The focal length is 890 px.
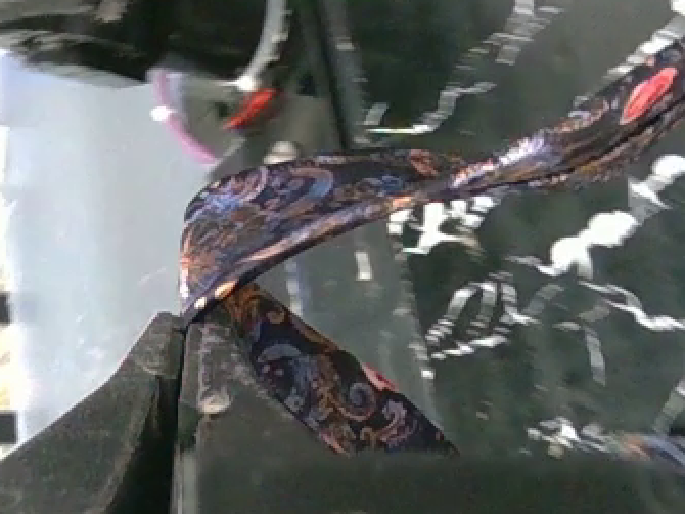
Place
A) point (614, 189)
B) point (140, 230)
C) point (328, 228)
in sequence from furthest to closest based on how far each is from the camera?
point (140, 230), point (614, 189), point (328, 228)

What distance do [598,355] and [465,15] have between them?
0.131 metres

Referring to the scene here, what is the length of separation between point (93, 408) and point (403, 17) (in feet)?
0.935

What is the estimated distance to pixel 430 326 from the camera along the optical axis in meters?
0.333

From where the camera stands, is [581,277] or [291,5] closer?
[581,277]

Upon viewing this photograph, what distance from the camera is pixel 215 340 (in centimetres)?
12.4

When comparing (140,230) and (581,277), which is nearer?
(581,277)

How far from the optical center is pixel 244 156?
1.461 feet

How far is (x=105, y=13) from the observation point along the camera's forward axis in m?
0.338

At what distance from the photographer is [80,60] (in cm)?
34.4

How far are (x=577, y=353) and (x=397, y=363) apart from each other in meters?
0.086

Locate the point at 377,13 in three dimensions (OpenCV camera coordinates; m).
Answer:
(0.014, -0.100, 0.367)

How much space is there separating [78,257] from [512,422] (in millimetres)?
424

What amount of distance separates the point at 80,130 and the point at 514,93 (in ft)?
1.404

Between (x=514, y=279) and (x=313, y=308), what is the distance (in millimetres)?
119

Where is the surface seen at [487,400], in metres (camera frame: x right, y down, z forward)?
(0.048, 0.048, 0.310)

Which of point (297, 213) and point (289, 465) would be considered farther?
point (297, 213)

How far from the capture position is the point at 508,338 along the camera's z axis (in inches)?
11.94

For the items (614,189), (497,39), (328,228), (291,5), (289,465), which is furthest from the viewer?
(291,5)

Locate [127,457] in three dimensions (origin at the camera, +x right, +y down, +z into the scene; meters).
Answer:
(-0.020, 0.019, 0.082)

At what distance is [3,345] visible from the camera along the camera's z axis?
77.2 centimetres

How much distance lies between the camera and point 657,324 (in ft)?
0.856

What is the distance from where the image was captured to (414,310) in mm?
342
